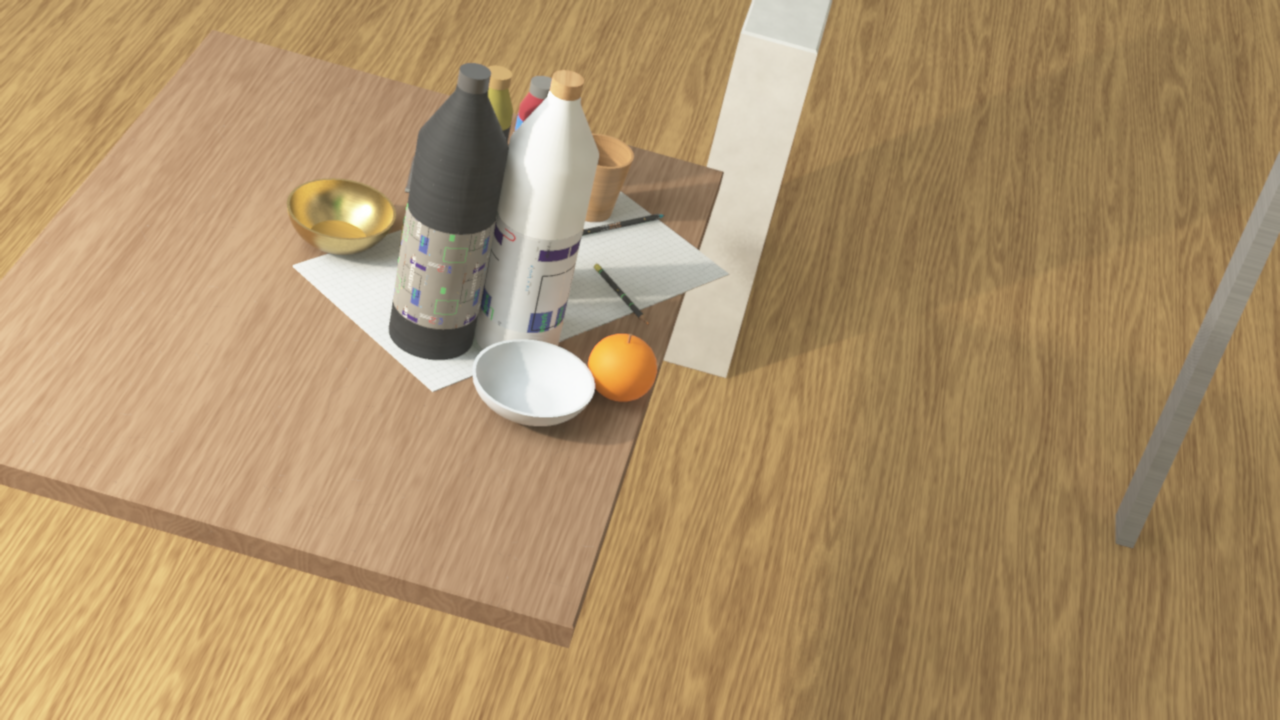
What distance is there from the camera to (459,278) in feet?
6.546

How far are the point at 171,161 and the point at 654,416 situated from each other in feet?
4.568

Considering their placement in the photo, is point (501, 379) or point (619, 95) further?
point (619, 95)

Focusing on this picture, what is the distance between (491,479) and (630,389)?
0.607 ft

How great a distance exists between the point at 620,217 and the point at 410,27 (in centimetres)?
219.0

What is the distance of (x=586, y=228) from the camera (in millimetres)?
2298

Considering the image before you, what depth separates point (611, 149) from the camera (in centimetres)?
231.3

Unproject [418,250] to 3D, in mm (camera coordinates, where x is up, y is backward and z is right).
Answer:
(107, -1981, -216)

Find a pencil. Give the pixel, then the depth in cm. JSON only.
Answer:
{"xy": [620, 292], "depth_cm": 220.0}

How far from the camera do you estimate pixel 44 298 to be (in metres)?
2.011

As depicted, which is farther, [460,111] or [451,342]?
[451,342]

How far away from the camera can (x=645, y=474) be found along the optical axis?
3.359 meters

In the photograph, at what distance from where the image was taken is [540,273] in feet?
6.589

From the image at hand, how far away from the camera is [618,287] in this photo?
2.206 metres

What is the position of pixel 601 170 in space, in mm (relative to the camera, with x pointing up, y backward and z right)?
(210, -2256, -43)

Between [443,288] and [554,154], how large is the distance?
0.180 metres

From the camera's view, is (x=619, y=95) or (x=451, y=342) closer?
(x=451, y=342)

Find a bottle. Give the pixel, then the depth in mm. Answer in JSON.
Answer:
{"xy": [449, 222], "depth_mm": 1952}

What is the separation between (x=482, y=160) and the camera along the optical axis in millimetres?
1919
